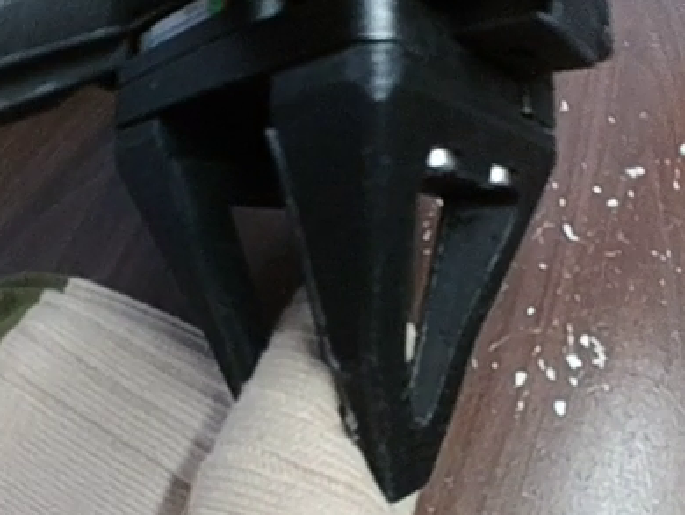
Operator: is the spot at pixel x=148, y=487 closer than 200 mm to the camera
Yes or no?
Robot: yes
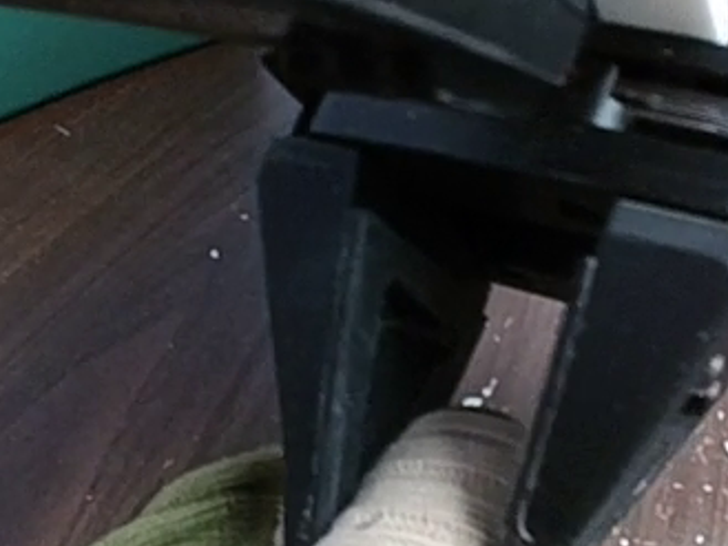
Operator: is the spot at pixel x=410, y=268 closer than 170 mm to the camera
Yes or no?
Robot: yes
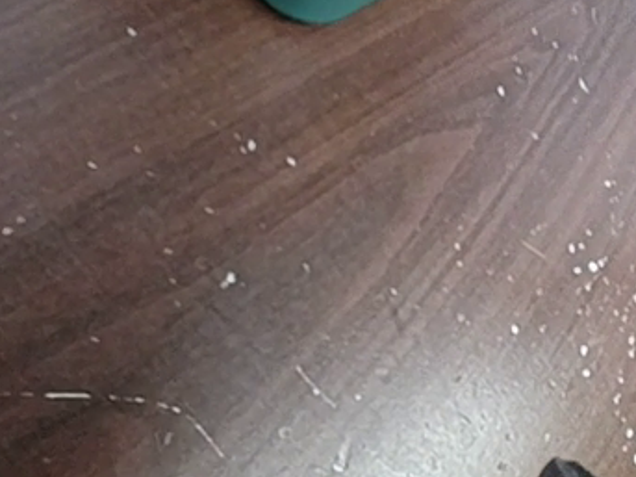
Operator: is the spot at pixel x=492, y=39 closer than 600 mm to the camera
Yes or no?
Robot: yes
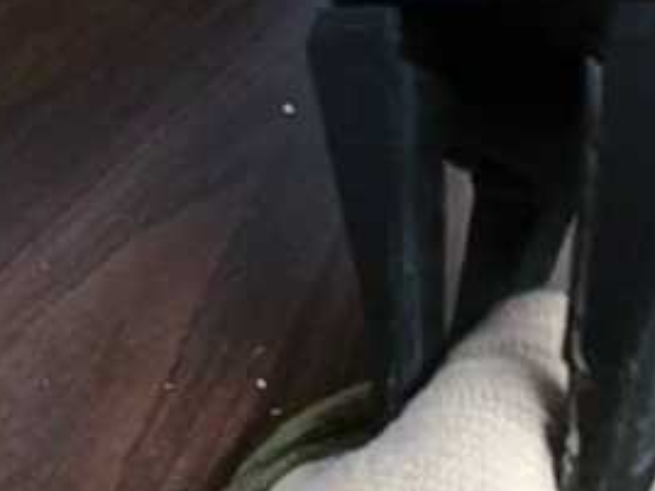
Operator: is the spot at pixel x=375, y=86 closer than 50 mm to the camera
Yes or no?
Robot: no
